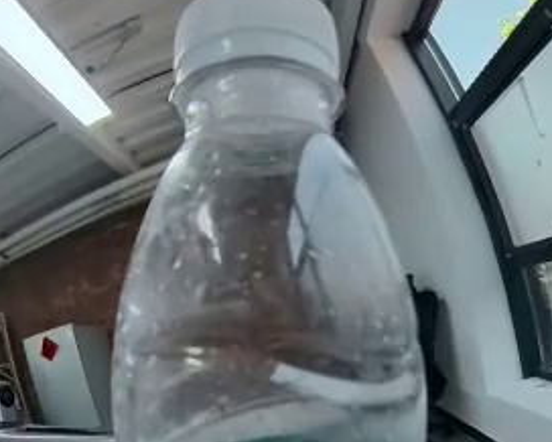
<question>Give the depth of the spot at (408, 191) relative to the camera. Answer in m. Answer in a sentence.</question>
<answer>Measured from the camera, the spot at (408, 191) is 1.82 m away.</answer>
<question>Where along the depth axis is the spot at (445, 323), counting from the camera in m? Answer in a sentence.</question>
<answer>Along the camera's viewing axis, the spot at (445, 323) is 1.64 m out.</answer>
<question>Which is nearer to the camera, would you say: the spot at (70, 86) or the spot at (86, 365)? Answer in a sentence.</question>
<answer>In the depth comparison of the spot at (70, 86) and the spot at (86, 365), the closer one is the spot at (70, 86).</answer>
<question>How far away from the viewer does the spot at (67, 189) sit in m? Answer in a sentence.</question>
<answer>Relative to the camera, the spot at (67, 189) sits at a depth of 2.63 m.</answer>
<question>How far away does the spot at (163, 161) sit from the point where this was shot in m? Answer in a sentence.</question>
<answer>The z-distance from the camera to the spot at (163, 161) is 2.83 m.</answer>
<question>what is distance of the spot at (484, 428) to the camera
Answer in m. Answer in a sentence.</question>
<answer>The spot at (484, 428) lies at roughly 1.25 m from the camera.</answer>
